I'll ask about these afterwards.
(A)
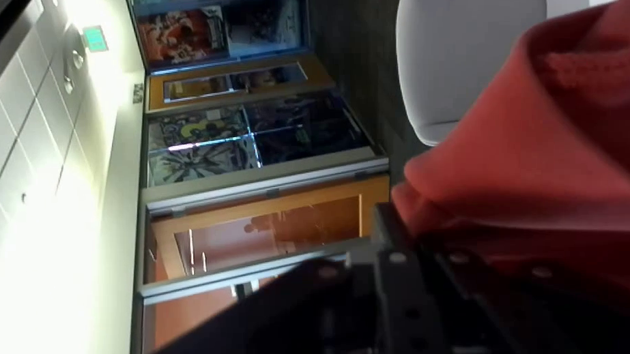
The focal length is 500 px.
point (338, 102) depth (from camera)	4.85 meters
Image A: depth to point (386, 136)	4.01 meters
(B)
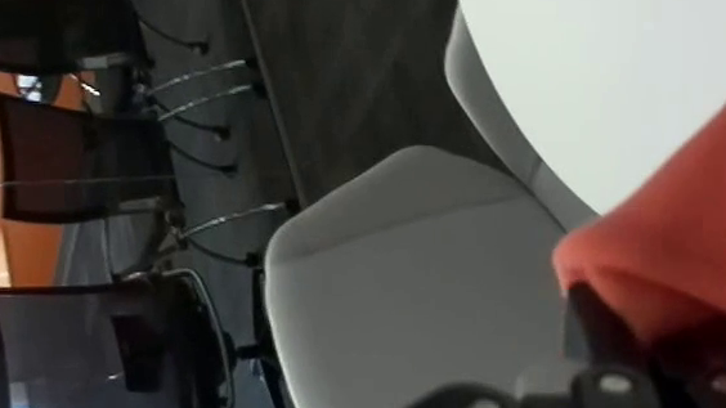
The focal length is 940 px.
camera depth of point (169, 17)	3.91 meters
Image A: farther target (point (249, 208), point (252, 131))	Point (252, 131)
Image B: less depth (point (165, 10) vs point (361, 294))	Point (361, 294)
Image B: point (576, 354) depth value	0.15 meters
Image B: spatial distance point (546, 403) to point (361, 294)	1.03 meters
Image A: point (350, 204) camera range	4.10 meters
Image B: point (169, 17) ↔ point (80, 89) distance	0.49 meters
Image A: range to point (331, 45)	5.10 meters
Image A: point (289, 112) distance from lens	4.73 meters
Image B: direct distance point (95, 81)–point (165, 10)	0.45 meters
